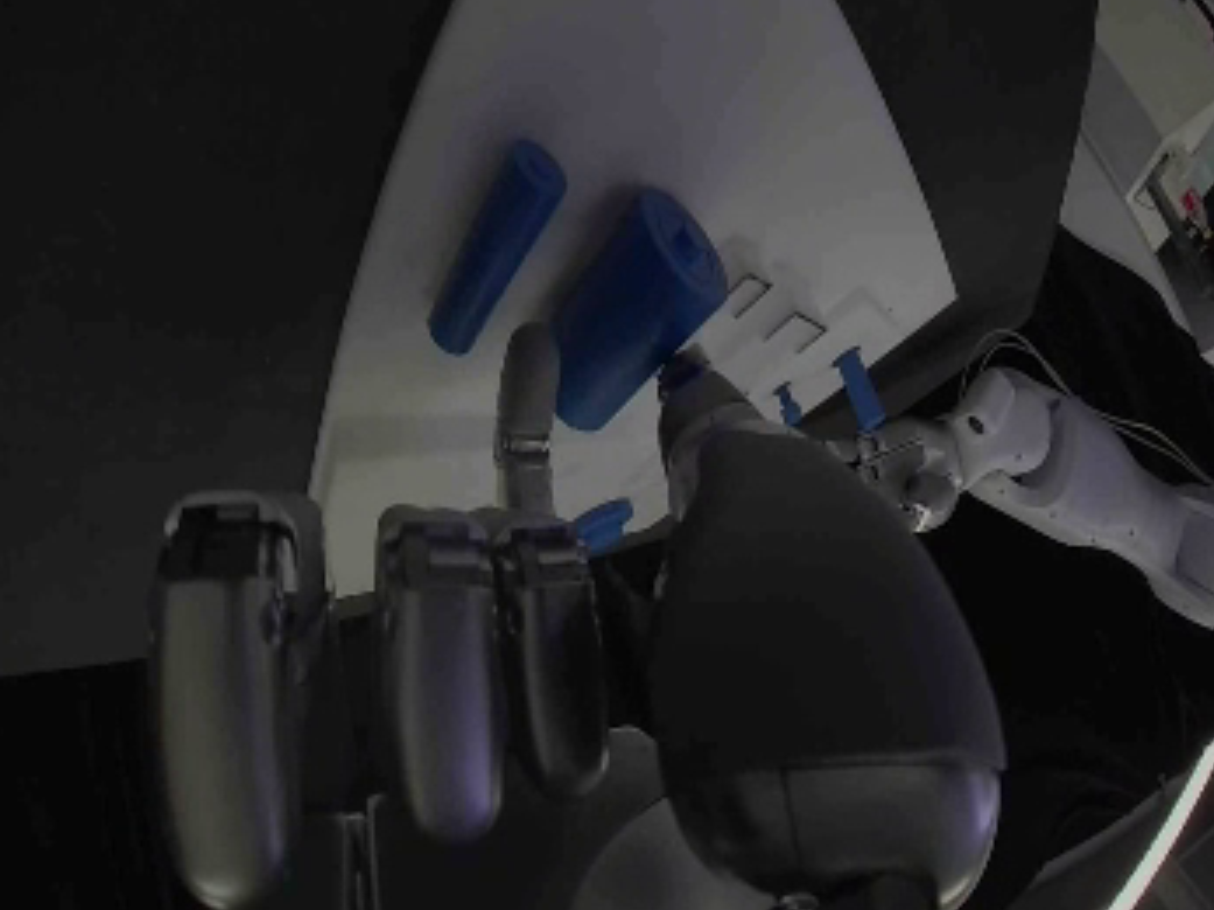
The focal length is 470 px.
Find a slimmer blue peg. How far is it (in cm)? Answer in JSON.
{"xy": [495, 243], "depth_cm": 9.6}
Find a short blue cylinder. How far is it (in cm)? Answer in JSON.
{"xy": [631, 309], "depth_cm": 11.5}
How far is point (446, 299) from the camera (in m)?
0.109
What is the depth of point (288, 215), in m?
0.081
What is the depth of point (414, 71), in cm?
7.1
